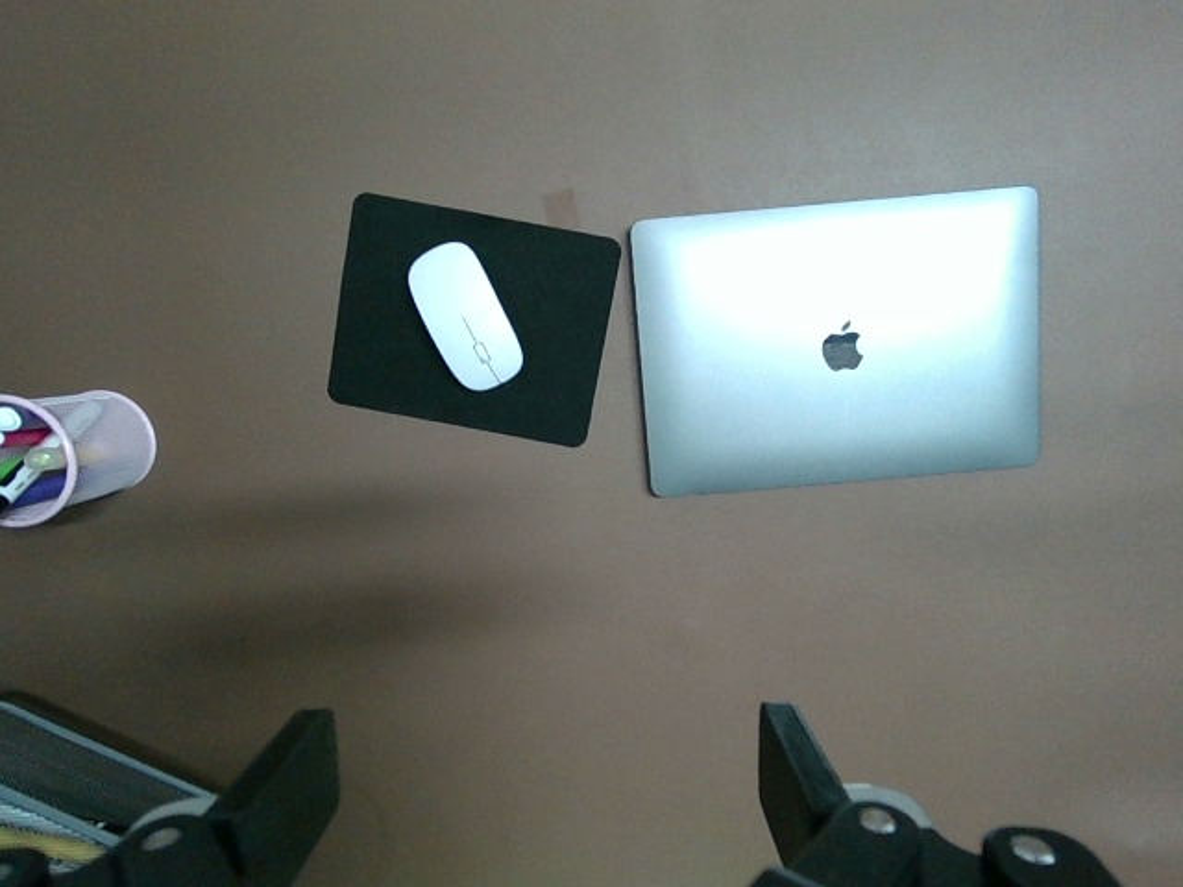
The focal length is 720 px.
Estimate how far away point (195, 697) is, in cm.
59.9
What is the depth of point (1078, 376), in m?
0.548
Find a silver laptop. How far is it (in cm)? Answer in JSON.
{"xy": [832, 342], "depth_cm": 54.2}
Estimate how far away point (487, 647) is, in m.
0.588
